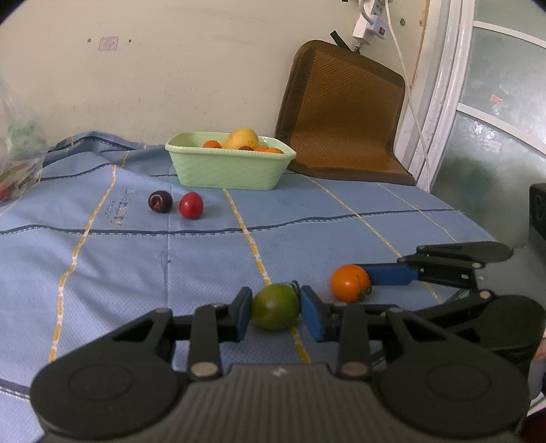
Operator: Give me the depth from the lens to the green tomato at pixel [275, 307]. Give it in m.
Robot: 0.145 m.
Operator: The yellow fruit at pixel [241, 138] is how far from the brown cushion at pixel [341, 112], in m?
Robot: 0.280 m.
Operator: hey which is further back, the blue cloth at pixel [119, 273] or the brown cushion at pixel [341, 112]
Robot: The brown cushion.
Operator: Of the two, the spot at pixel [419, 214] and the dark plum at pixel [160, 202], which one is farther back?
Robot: The spot at pixel [419, 214].
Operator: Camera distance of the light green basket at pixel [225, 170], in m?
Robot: 0.306 m.
